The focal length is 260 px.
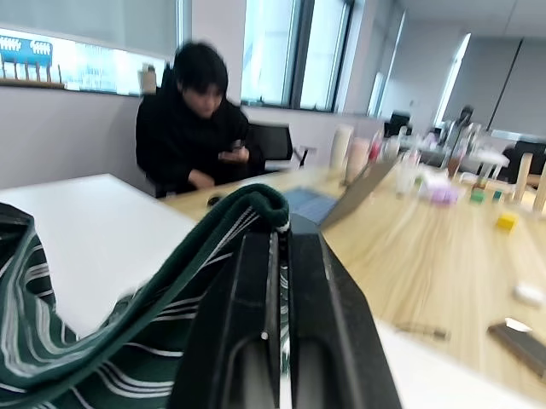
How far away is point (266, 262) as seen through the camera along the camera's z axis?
67 mm

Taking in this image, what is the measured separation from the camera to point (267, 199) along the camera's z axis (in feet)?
0.276

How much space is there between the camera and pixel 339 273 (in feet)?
0.214

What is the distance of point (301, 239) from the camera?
0.246 feet

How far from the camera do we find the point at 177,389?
5.0 cm

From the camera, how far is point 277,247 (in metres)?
0.074

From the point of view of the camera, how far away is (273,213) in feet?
0.266

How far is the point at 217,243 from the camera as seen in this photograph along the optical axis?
8.8 cm

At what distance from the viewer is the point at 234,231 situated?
0.284 ft
